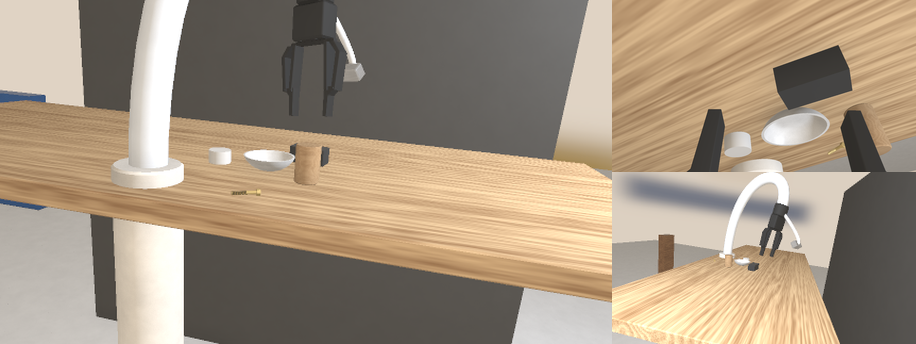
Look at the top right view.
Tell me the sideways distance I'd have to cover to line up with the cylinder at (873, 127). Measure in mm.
Looks like 107 mm to the right.
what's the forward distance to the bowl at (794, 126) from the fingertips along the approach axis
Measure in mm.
Approx. 84 mm.
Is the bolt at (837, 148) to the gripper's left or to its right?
My answer: right.
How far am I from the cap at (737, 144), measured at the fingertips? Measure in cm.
I estimate 15.8 cm.
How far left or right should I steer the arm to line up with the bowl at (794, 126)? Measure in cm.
Best guess: 2.6 cm to the right.
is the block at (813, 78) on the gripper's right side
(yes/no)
Yes
